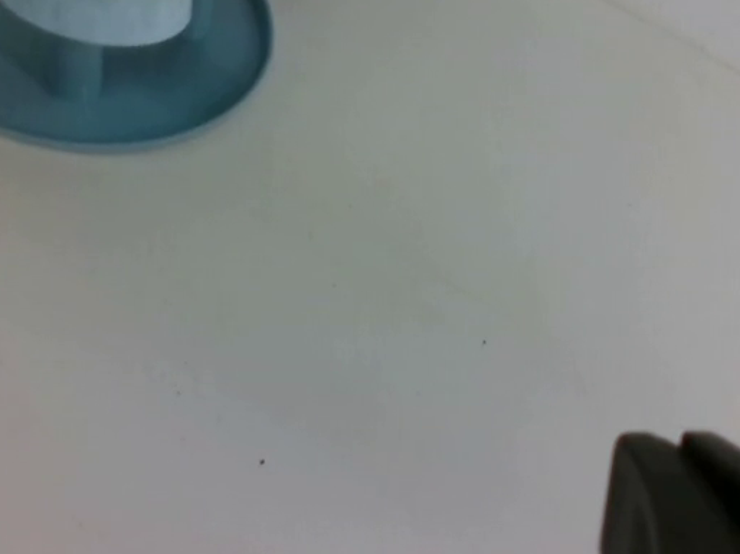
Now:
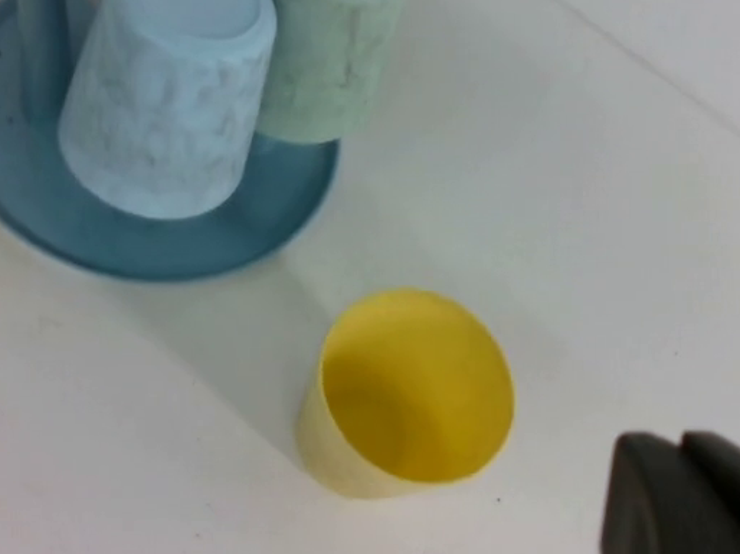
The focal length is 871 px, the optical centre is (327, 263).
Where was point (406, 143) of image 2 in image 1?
[337, 30]
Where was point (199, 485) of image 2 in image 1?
[172, 340]
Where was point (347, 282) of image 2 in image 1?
[299, 151]
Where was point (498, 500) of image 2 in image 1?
[483, 338]
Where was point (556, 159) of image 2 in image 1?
[484, 42]
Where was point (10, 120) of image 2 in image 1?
out of view
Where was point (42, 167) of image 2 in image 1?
out of view
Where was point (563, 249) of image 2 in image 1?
[505, 118]
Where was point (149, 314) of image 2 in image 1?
[95, 184]
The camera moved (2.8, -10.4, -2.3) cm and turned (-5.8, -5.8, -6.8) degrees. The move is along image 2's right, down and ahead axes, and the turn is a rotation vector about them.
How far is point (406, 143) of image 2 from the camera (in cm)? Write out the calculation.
Same point in image 1: (337, 30)
Lens distortion: small
Corrected for the turn = (337, 30) rotated by (5.8, 5.8, 6.8) degrees = (461, -61)
Disparity in y = -61 - 143 = -204 px
Pixels from centre = -61 - 263 = -324 px
Depth = (focal length × move down - pixels from centre × move ahead) / disparity = (871 × (-10.4) - (-324) × (-2.3)) / (-204) = (-9058.4 - 745.2) / (-204) = -9803.6 / (-204) = 48.1 cm
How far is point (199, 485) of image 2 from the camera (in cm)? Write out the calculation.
Same point in image 1: (172, 340)
Lens distortion: small
Corrected for the turn = (172, 340) rotated by (5.8, 5.8, 6.8) degrees = (259, 238)
Disparity in y = 238 - 485 = -247 px
Pixels from centre = 238 - 263 = -25 px
Depth = (focal length × move down - pixels from centre × move ahead) / disparity = (871 × (-10.4) - (-25) × (-2.3)) / (-247) = (-9058.4 - 57.5) / (-247) = -9115.9 / (-247) = 36.9 cm
